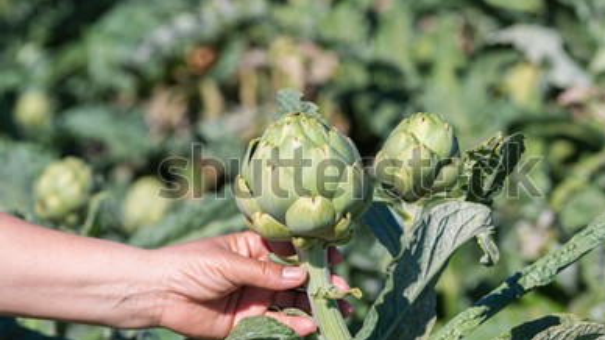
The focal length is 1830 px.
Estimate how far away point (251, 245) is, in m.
1.372
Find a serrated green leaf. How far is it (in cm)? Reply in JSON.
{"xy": [403, 303], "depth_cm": 127.7}
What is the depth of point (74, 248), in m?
1.341
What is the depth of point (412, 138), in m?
1.257
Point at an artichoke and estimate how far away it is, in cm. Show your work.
Location: (303, 183)
Endpoints: (248, 145), (356, 219)
Apparent span = sqrt((356 - 248)**2 + (219 - 145)**2) = 131 px
Physical span ~ 8.6 cm
Depth = focal length * physical span / apparent span = 1830 * 8.6 / 131 = 120.1 cm
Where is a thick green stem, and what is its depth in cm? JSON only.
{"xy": [325, 301], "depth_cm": 126.3}
